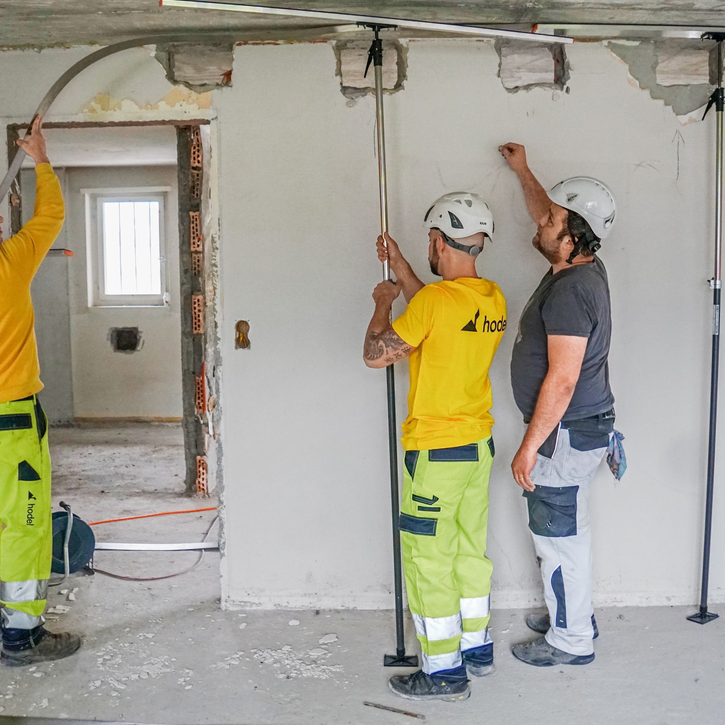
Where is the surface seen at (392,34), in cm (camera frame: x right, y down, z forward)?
(11, -122, 259)

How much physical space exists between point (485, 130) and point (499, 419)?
1111mm

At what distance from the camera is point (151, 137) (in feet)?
17.6

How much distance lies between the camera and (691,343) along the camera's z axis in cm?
275

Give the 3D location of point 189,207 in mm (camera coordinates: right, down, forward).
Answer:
(-1113, -995, 4478)

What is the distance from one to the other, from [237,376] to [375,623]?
1.10 metres

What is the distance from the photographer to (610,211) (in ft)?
7.45

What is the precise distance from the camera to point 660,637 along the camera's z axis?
8.48 feet

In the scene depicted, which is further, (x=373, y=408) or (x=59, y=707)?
(x=373, y=408)

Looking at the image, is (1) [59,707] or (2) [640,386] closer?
(1) [59,707]

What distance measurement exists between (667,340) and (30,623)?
2.57 m

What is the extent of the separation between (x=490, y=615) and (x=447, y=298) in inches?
52.8

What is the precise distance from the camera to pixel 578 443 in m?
2.31

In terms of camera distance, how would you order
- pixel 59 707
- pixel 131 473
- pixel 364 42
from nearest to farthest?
pixel 59 707 → pixel 364 42 → pixel 131 473

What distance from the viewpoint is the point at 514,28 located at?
8.32 feet

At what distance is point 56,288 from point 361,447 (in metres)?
5.28

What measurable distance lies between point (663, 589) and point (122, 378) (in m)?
5.60

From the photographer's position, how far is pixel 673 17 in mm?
2461

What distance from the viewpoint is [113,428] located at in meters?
6.88

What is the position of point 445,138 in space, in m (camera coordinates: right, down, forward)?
(0.32, -0.85, 2.65)

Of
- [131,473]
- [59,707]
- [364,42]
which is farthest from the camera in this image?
[131,473]

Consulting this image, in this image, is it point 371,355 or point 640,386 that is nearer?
point 371,355

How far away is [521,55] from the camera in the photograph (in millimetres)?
2613
